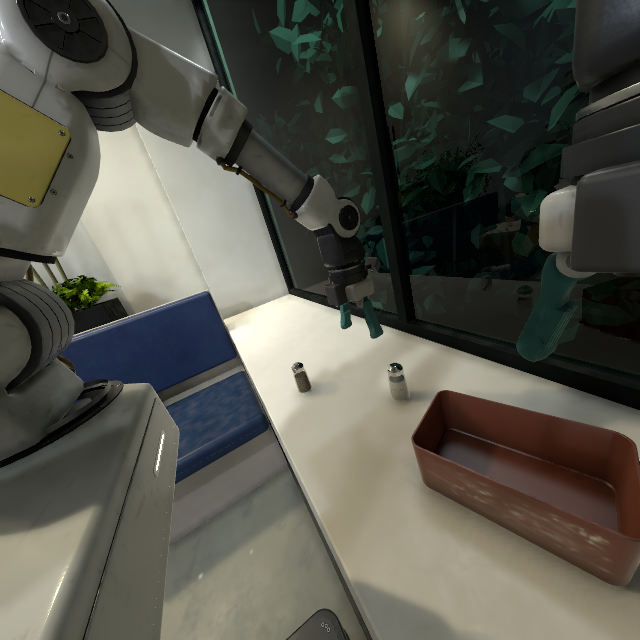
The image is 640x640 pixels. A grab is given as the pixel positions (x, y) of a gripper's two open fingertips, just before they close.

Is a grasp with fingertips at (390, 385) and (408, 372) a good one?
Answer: Yes

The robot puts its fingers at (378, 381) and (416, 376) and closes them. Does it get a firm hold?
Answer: Yes

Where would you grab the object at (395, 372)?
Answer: [[384, 372], [409, 382]]

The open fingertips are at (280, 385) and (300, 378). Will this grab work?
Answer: No

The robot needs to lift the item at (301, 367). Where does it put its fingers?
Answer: [[287, 380], [312, 368]]

